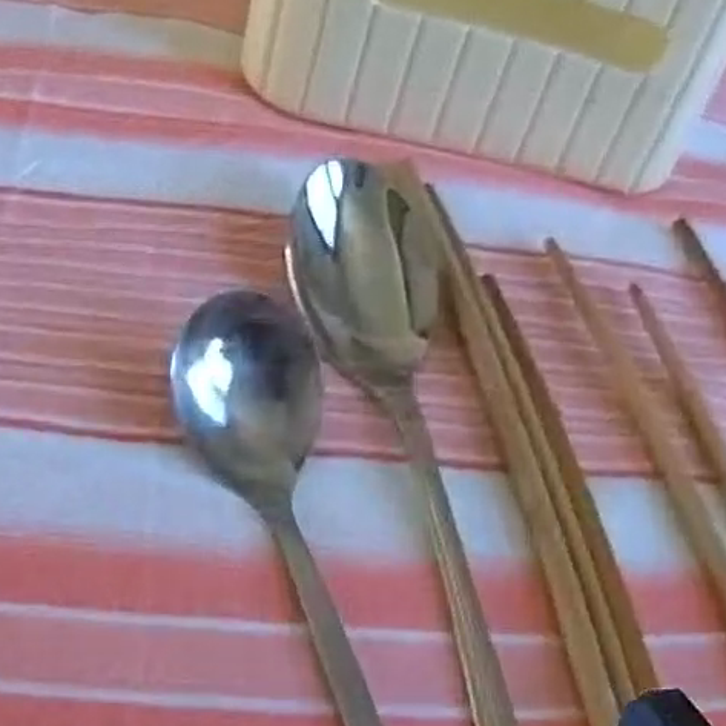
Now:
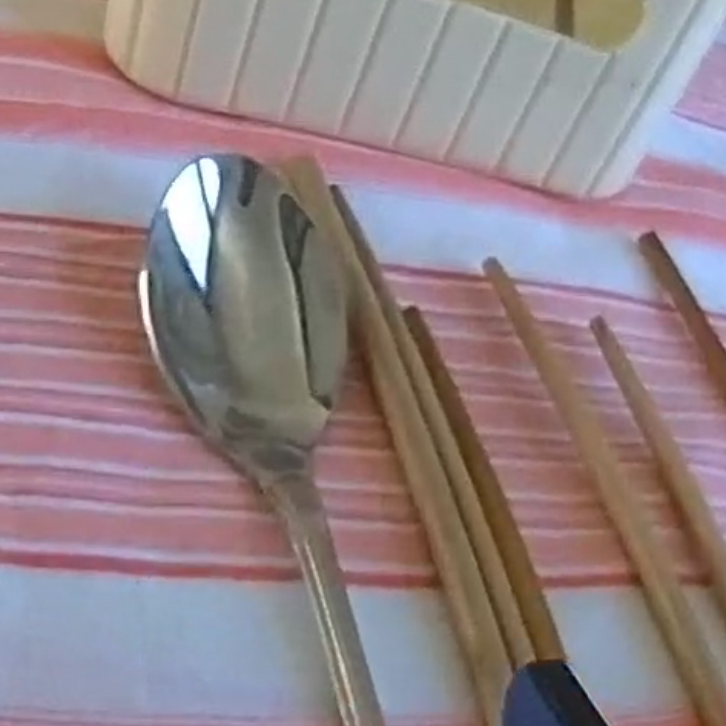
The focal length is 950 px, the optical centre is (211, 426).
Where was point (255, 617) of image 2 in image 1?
[371, 483]
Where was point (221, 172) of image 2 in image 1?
[343, 173]
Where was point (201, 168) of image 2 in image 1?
[329, 170]
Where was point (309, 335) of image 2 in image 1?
[410, 290]
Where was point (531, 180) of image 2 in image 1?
[585, 178]
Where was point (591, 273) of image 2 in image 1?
[631, 251]
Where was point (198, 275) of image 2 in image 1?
[329, 246]
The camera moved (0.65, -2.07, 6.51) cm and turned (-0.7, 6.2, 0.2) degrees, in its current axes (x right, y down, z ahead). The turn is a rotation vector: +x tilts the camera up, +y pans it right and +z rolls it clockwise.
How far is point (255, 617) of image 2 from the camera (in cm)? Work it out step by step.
Same point in image 1: (371, 483)
Lens distortion: small
With the camera's turn undone = (371, 483) rotated by (0.7, -6.2, -0.2) degrees = (267, 470)
Disparity in y = 470 - 617 = -147 px
Pixels from centre = 470 - 426 = 44 px
Depth = (focal length * move down - pixels from centre * move ahead) / disparity = (950 * (-2.07) - 44 * 6.51) / (-147) = (-1966.5 - 286.44) / (-147) = -2252.94 / (-147) = 15.3 cm
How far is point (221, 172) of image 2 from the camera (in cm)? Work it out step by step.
Same point in image 1: (343, 173)
Lens distortion: too large to triangulate
Depth by eye ~ 18.4 cm
